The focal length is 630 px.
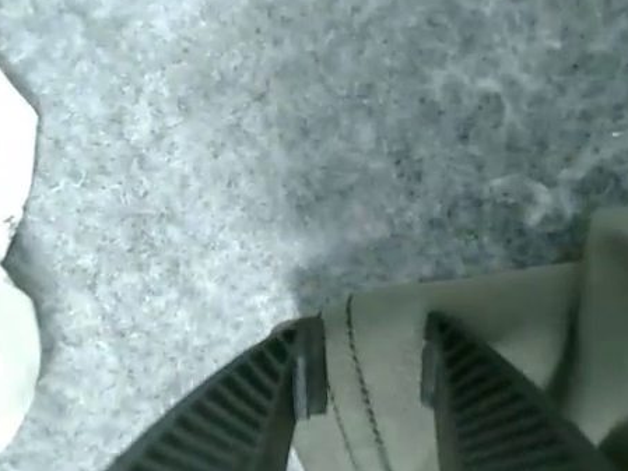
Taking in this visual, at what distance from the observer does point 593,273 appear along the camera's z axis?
0.130 meters

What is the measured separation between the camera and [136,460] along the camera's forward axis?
0.092 meters

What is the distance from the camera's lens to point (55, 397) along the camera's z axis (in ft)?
0.566

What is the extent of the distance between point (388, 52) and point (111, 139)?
0.067 meters

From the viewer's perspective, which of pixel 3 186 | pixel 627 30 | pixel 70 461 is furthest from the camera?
pixel 70 461

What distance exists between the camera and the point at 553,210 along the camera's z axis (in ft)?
0.449

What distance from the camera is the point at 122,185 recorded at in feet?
0.504

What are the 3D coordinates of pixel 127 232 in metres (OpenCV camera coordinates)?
(-0.045, -0.001, 0.156)

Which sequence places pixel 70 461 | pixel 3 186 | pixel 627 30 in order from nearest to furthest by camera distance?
pixel 627 30 < pixel 3 186 < pixel 70 461

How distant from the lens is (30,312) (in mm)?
161

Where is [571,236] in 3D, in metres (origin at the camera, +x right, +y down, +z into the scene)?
(0.057, 0.000, 0.136)

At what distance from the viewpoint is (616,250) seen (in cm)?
12.9

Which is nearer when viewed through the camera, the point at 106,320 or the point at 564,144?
the point at 564,144

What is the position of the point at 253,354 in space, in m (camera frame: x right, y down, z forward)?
(-0.011, 0.022, 0.118)

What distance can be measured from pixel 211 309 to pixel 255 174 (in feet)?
0.118

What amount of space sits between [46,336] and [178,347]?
1.35 inches

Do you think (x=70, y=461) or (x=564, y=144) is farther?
(x=70, y=461)

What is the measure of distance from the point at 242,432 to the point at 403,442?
6.0 centimetres

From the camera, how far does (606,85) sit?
12.8cm

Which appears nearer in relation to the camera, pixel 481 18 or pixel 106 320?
pixel 481 18

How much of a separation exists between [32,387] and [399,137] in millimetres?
105

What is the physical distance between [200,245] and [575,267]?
0.283ft

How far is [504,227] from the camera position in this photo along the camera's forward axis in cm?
14.0
